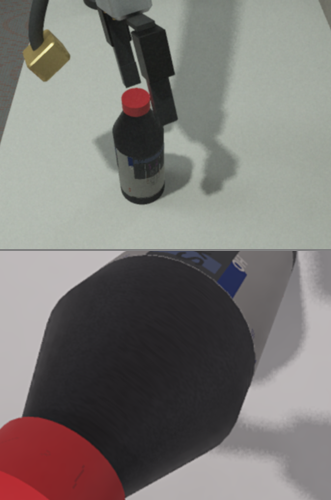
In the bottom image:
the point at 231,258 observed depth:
5 inches
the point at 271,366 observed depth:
9 inches
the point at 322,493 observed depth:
10 inches
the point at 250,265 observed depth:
5 inches
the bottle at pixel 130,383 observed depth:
3 inches
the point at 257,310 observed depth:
5 inches
